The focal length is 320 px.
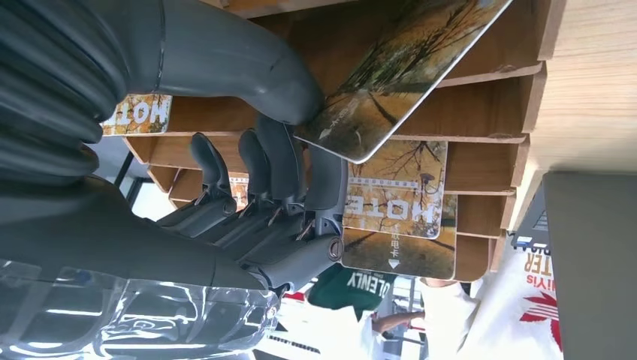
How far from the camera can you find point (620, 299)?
0.211m

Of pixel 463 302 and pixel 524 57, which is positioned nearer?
pixel 524 57

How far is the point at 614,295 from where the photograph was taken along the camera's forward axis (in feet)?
0.702

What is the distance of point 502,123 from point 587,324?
0.175 metres

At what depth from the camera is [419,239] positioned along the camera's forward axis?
0.156 m

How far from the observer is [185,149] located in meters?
0.188

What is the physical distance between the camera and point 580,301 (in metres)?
0.218

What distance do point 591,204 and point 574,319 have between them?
4.10 inches

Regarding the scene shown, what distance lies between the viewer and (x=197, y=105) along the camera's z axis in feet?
0.570

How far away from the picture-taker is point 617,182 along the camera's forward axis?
26.9cm

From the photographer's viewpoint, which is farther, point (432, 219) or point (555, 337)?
point (555, 337)

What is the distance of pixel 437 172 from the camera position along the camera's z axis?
0.478 feet

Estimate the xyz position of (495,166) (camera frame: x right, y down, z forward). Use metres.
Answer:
(0.079, -0.008, 0.142)

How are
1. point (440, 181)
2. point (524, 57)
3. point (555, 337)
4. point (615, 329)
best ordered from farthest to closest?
point (555, 337) > point (615, 329) > point (440, 181) > point (524, 57)

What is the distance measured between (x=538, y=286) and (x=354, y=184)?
0.752 metres

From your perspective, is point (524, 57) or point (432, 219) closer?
point (524, 57)

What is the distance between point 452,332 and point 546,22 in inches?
28.76

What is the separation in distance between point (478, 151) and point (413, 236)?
1.96 inches

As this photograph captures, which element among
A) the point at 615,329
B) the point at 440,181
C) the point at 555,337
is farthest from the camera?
the point at 555,337

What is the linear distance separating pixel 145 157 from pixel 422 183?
0.520 feet

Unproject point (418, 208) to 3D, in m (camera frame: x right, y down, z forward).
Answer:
(0.046, 0.011, 0.148)

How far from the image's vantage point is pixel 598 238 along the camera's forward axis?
24.2cm

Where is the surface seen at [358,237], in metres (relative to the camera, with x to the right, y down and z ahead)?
(0.021, 0.027, 0.167)
